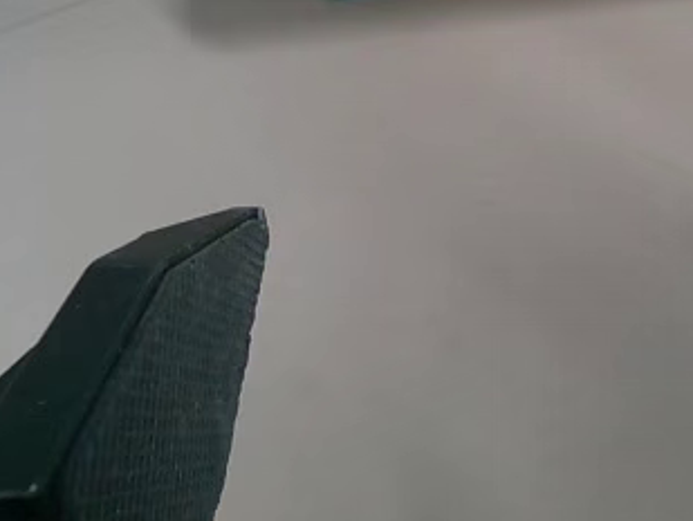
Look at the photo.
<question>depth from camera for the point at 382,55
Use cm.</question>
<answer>Roughly 28.0cm.</answer>
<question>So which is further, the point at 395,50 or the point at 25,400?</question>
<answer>The point at 395,50.</answer>
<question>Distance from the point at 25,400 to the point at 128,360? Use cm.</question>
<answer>Roughly 0.7cm.</answer>
